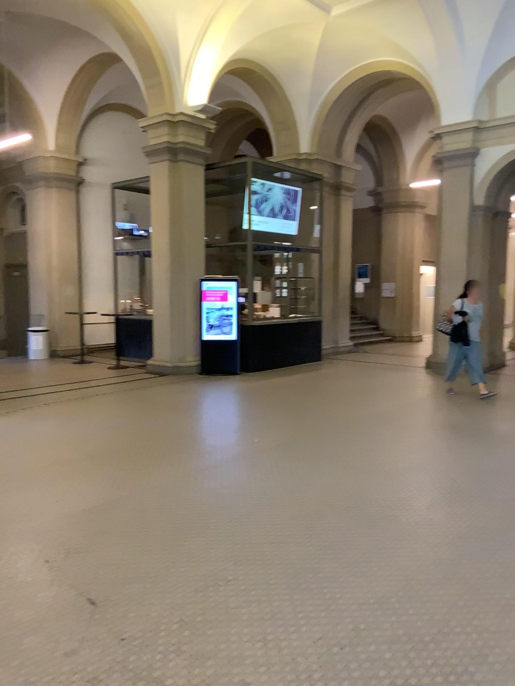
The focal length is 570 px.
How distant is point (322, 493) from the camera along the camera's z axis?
4426 mm

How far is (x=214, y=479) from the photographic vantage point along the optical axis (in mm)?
4688

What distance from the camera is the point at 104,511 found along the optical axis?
13.2ft

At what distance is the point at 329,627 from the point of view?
2715 mm

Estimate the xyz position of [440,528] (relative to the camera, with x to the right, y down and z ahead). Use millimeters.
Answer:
(1223, 1284, 3803)

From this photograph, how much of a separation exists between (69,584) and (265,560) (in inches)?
43.2

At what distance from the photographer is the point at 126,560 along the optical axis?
11.0 ft

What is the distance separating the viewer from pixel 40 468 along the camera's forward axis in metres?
4.89

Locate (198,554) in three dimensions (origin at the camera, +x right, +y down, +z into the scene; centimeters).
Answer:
(-35, 132, 342)

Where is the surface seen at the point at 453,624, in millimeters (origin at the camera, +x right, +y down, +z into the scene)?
(941, 1382, 2725)

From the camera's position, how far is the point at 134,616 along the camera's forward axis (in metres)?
2.79

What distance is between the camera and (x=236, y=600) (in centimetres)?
294

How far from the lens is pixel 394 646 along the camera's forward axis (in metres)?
2.57

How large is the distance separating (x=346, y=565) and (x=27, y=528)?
2086 mm
